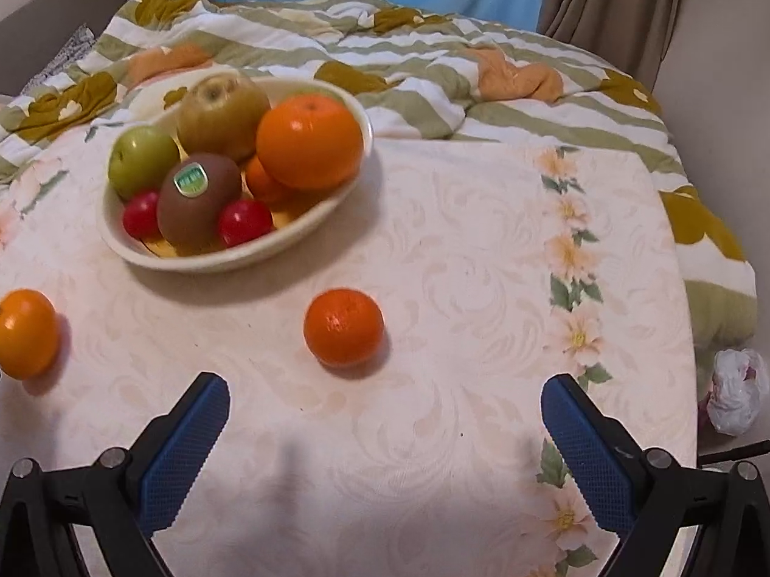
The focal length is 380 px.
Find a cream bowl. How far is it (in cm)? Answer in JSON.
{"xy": [322, 216], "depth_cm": 19.0}
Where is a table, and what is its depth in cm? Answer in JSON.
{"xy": [443, 466], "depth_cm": 15.2}
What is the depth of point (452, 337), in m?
0.189
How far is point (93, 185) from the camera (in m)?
0.261
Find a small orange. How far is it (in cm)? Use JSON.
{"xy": [344, 327], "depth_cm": 16.0}
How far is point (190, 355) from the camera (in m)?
0.179
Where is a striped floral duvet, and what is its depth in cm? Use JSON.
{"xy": [443, 58], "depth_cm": 65.4}
